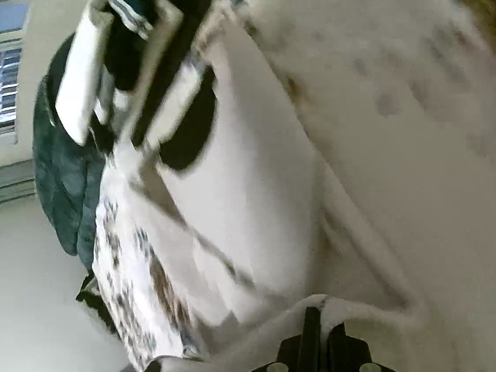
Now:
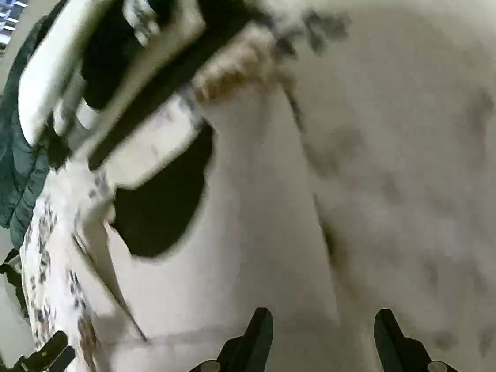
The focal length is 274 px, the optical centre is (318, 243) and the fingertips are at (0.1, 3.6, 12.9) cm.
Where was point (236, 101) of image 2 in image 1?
[219, 41]
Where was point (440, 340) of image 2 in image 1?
[379, 102]
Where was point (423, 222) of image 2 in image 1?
[343, 43]
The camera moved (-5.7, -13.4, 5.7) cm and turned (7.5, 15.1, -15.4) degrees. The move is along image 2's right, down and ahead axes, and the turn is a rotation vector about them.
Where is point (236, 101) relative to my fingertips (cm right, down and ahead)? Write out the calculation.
Same point in image 1: (219, 41)
Lens distortion: too large to triangulate
Depth ≈ 21.9 cm
Right of the camera ≈ -7.5 cm
Down from the camera ≈ -13.0 cm
From the fingertips = (right, down, depth) - fingertips = (-7.5, -13.0, 21.9) - (0.1, 3.6, 12.9) = (-7.6, -16.6, 9.0) cm
Is that point where the fingertips would close? no
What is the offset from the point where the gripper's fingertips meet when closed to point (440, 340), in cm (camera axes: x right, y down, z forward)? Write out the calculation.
Same point in image 1: (379, 102)
Lens distortion: too large to triangulate
Depth ≈ 15.6 cm
Right of the camera ≈ 7.9 cm
Down from the camera ≈ 6.3 cm
From the fingertips = (right, down, depth) - fingertips = (7.9, 6.3, 15.6) - (0.1, 3.6, 12.9) = (7.8, 2.7, 2.7) cm
Is that point where the fingertips would close? no
